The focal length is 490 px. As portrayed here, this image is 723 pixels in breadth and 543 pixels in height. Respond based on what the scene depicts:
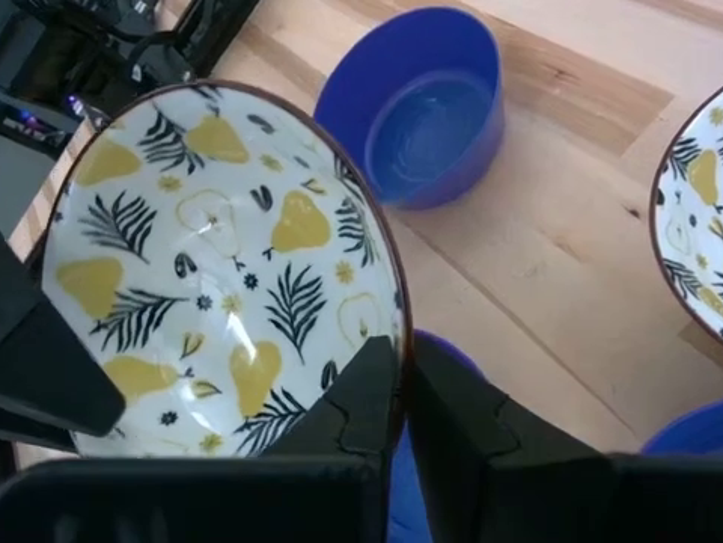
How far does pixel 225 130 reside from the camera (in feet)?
0.415

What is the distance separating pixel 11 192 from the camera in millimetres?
2951

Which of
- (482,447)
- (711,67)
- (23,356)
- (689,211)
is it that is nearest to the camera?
(482,447)

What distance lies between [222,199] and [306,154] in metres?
0.036

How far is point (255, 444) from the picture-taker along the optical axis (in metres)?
0.141

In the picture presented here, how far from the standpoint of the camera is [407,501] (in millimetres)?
256

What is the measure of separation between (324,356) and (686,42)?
24.2cm

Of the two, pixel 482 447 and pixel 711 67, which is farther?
pixel 711 67

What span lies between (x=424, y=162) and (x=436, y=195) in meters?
0.046

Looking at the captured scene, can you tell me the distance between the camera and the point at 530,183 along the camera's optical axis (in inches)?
10.52

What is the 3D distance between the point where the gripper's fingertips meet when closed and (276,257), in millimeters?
52

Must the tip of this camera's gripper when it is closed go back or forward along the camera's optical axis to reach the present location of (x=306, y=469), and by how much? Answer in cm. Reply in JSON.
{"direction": "back", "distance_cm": 7.5}

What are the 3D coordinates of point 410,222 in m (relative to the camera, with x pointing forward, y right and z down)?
(0.305, 0.030, -0.030)

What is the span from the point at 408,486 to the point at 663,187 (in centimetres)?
18.6

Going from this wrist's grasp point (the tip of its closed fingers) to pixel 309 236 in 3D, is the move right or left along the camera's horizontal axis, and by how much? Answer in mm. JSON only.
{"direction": "left", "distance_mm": 23}

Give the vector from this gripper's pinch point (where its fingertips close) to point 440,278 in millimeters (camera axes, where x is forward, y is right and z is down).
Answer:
(173, 36, -16)

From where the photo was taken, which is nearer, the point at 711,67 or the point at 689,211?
the point at 689,211

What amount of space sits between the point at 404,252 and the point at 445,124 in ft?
0.279

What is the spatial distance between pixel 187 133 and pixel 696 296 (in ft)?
0.569

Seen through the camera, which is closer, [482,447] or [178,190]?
[482,447]

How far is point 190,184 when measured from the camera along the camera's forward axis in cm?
14.1

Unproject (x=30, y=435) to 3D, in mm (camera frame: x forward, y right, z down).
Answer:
(128, -89, 44)

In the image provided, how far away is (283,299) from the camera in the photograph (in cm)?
14.2

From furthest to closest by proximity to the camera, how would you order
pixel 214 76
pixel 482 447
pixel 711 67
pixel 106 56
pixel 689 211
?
1. pixel 214 76
2. pixel 106 56
3. pixel 711 67
4. pixel 689 211
5. pixel 482 447

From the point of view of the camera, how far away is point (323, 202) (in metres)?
0.127

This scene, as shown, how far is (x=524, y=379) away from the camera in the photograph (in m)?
0.242

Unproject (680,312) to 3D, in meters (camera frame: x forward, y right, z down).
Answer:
(0.213, 0.140, 0.018)
